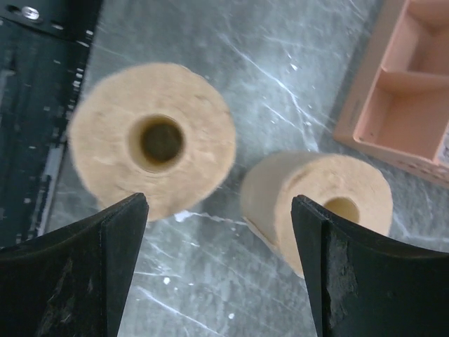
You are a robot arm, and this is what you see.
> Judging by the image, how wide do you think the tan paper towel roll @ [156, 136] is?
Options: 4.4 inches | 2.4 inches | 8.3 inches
4.4 inches
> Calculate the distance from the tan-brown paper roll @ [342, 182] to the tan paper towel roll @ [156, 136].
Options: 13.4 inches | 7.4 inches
7.4 inches
